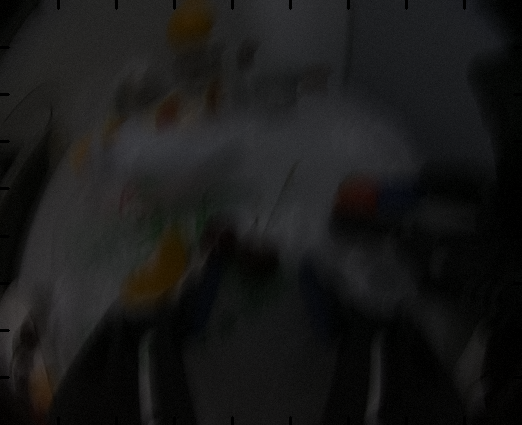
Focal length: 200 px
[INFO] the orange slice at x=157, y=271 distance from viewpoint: 111 millimeters.
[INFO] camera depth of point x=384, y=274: 126 millimeters.
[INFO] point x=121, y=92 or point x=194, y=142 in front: Point x=194, y=142.
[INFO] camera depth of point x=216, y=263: 108 millimeters.
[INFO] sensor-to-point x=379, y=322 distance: 60 millimeters.
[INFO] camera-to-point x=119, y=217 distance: 131 millimeters.
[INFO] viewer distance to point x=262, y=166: 139 millimeters.
